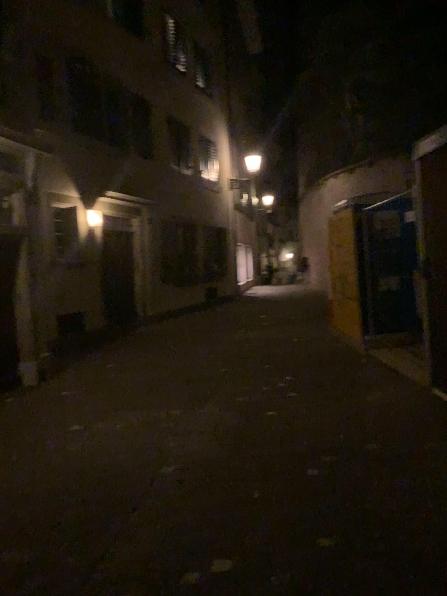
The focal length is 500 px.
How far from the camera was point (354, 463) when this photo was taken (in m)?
3.55

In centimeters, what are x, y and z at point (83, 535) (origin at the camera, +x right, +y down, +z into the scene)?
(-80, 141, 288)

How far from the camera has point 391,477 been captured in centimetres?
330

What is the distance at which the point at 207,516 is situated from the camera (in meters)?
2.99

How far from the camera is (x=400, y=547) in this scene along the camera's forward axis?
254 centimetres

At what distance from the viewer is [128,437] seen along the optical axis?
4348 millimetres

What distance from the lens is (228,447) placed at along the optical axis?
4.03m

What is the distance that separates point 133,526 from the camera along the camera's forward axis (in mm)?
2951

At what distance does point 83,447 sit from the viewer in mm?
4156

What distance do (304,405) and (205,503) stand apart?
81.0 inches

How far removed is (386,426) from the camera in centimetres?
422

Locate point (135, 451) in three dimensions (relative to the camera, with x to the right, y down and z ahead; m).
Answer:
(-0.71, 1.30, 4.05)

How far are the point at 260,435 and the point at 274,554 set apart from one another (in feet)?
5.48

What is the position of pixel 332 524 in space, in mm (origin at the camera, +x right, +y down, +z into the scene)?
(622, 1309, 2807)
